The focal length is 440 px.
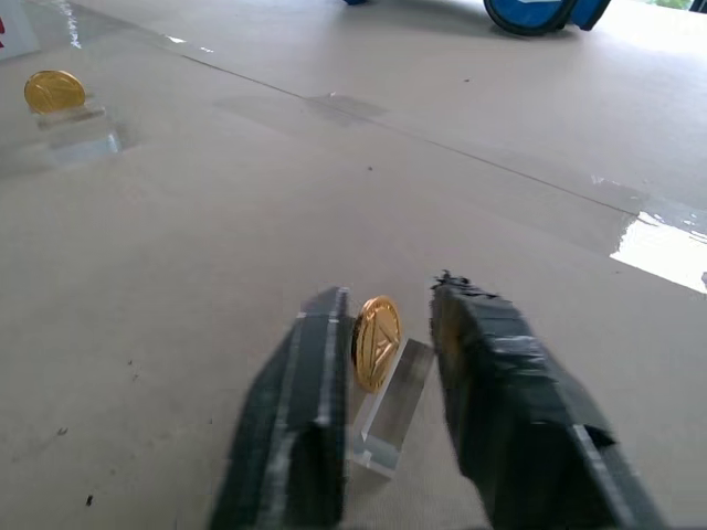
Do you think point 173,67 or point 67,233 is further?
point 173,67

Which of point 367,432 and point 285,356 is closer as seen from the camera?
point 285,356

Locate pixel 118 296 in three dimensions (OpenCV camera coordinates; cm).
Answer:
(-7.1, 1.0, 13.5)

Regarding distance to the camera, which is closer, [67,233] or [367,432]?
[367,432]

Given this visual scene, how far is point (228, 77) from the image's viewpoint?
0.899 feet

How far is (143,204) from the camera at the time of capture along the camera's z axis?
0.564 feet

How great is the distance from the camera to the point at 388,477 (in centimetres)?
9.5

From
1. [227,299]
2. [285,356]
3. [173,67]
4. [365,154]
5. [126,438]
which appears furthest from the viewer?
[173,67]

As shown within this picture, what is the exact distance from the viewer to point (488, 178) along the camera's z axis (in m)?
0.199

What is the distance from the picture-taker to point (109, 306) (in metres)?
0.132

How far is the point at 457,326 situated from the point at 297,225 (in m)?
0.095

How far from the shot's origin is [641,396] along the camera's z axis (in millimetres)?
116

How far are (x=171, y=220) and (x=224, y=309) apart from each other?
53 millimetres

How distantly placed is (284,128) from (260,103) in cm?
3.6

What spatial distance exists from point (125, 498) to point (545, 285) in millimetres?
134

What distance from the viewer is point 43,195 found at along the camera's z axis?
6.83 inches

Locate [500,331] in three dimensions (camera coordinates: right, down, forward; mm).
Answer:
(26, 11, 73)

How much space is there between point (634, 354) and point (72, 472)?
0.150m

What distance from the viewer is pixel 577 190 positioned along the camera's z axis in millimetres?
196

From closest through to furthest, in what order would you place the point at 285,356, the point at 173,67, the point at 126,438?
the point at 285,356 < the point at 126,438 < the point at 173,67

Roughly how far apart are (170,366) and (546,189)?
16.9 cm

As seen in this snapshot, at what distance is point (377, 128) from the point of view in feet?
0.755

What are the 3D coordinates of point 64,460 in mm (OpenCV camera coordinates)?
(-64, 45, 99)
